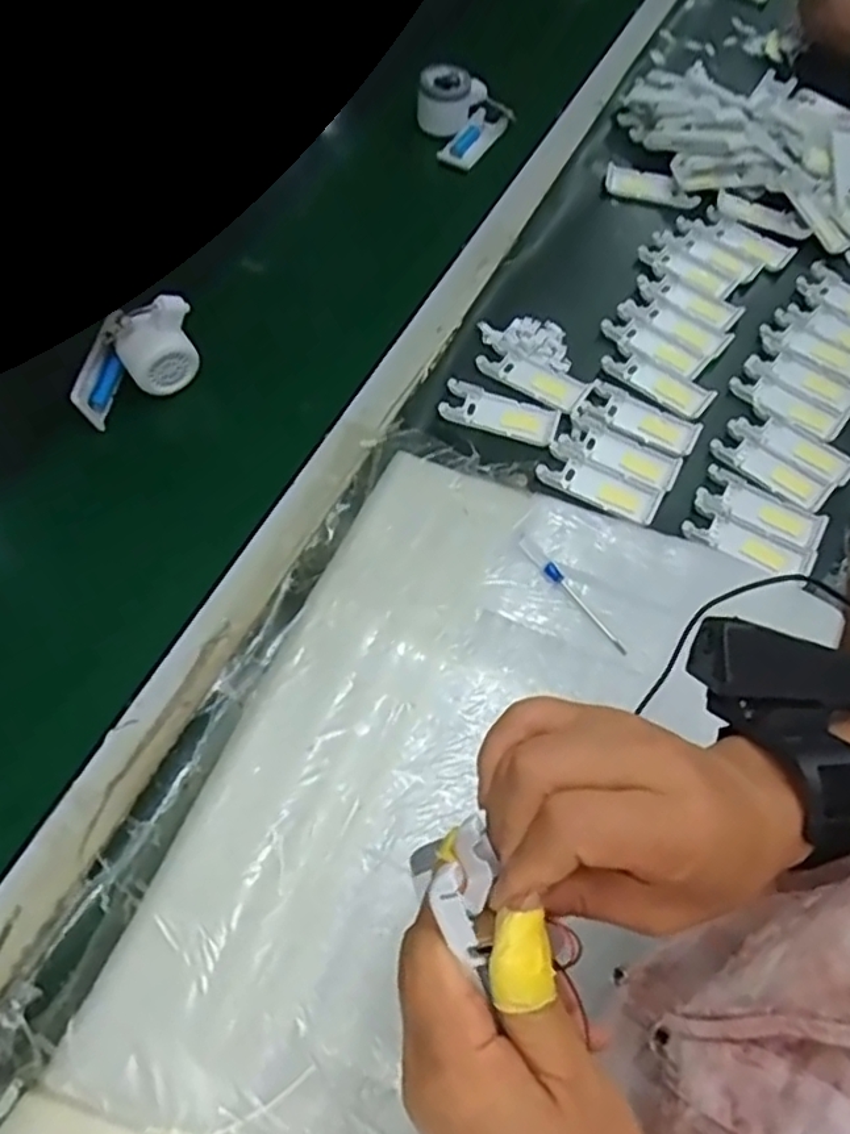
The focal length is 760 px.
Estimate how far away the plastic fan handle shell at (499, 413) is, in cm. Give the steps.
Opposite edges: (441, 401), (555, 436)
Physical size ~ 10.8 cm
Size in pixels = sqrt((555 - 441)**2 + (436 - 401)**2) = 119 px
Depth = focal length * physical size / size in pixels = 760 * 10.8 / 119 = 69.0 cm
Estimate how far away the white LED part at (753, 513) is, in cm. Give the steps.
Opposite edges: (698, 489), (820, 543)
Physical size ~ 11.4 cm
Size in pixels = sqrt((820 - 698)**2 + (543 - 489)**2) = 133 px
Depth = focal length * physical size / size in pixels = 760 * 11.4 / 133 = 65.1 cm
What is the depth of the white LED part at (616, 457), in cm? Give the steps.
Opposite edges: (559, 435), (677, 476)
Physical size ~ 11.2 cm
Size in pixels = sqrt((677 - 559)**2 + (476 - 435)**2) = 125 px
Depth = focal length * physical size / size in pixels = 760 * 11.2 / 125 = 68.1 cm
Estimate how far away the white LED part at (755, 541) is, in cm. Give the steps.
Opposite edges: (695, 507), (812, 568)
Physical size ~ 11.1 cm
Size in pixels = sqrt((812 - 695)**2 + (568 - 507)**2) = 132 px
Depth = focal length * physical size / size in pixels = 760 * 11.1 / 132 = 63.9 cm
